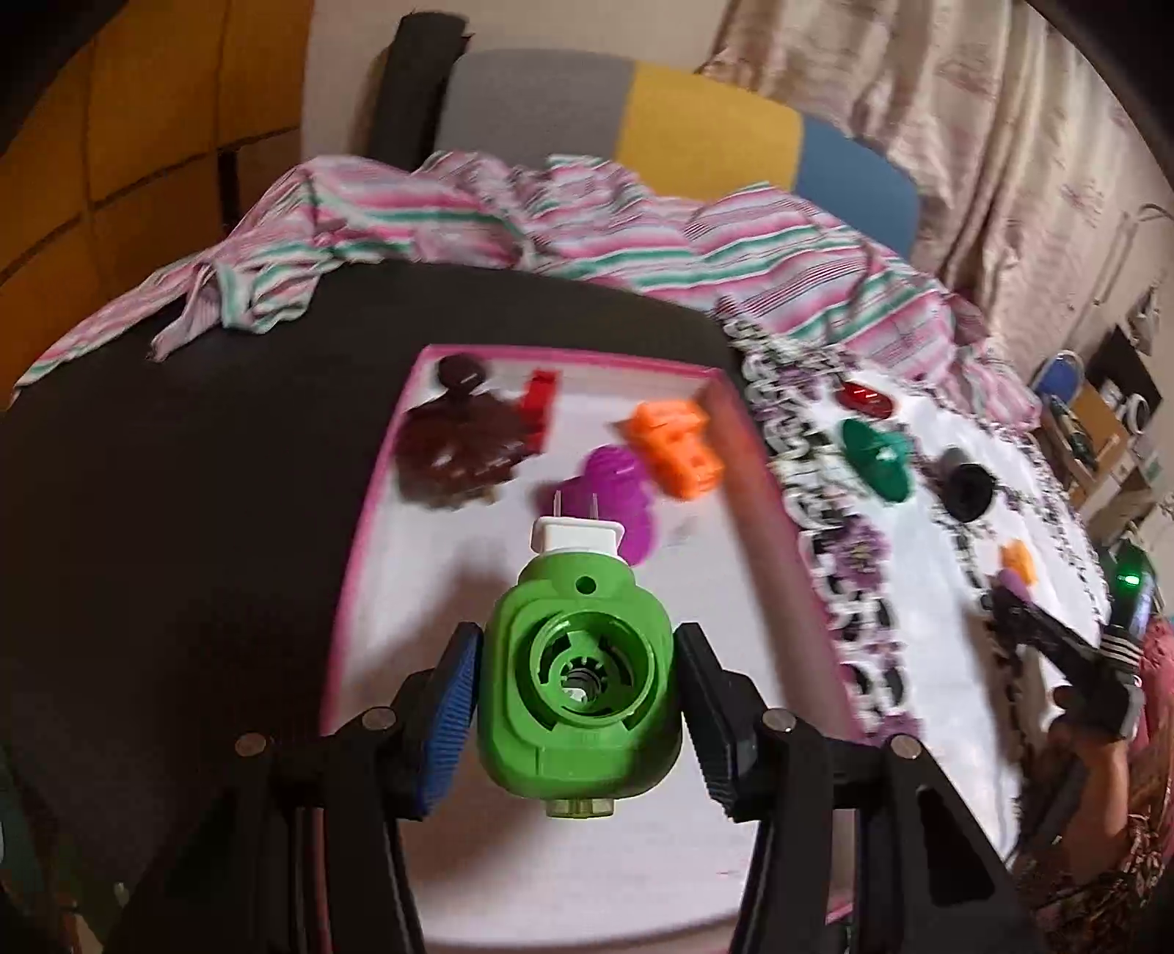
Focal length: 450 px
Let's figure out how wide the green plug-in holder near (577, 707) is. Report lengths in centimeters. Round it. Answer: approx. 4 centimeters
